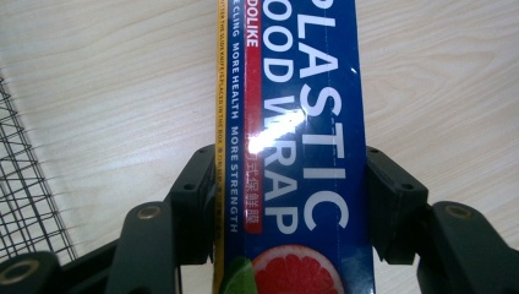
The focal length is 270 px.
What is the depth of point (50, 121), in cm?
19.8
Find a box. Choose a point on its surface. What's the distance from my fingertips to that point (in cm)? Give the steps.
Where the fingertips would meet: at (282, 164), depth ~ 11.4 cm
Box: at (294, 248), depth ~ 7.7 cm
Ahead = object depth - fingertip depth = 7.7 - 11.4 = -3.7 cm
Right of the fingertips ~ 0.0 cm
Down from the fingertips ~ 2.2 cm
Straight-line distance = sqrt(ahead**2 + right**2 + down**2) = sqrt((-3.7)**2 + 0.0**2 + 2.2**2) = 4.3 cm
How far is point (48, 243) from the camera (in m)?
0.19
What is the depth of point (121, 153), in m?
0.20
